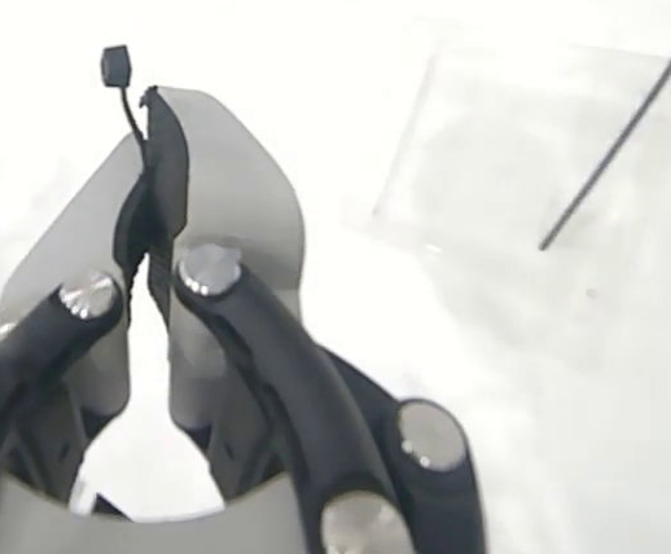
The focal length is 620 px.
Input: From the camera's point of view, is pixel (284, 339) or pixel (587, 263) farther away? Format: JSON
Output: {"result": "pixel (587, 263)"}
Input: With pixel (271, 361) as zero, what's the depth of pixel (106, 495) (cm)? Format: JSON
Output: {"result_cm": 27.5}
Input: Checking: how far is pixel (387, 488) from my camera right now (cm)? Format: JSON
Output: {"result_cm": 7.3}
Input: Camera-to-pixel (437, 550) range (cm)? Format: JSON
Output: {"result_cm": 7.4}
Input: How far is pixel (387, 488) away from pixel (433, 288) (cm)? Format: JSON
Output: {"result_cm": 22.1}
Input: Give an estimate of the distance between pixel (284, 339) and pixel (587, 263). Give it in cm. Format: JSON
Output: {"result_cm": 21.7}
